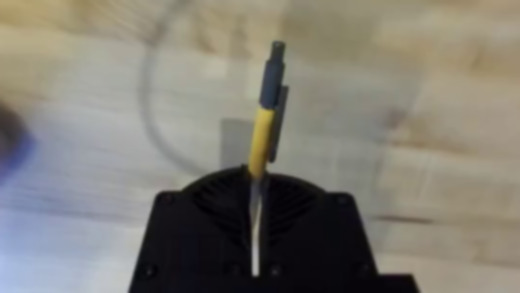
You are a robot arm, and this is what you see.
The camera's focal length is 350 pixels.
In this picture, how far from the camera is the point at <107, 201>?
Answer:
27cm
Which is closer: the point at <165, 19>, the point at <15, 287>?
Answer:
the point at <165, 19>
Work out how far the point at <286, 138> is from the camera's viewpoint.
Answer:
26cm
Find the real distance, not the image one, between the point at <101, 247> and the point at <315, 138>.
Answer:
19cm
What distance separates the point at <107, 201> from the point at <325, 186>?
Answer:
17cm
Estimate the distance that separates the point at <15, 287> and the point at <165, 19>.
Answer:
26cm
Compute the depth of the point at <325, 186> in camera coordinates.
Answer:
27cm
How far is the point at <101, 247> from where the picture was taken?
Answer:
28cm
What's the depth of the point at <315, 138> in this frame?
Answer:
26cm
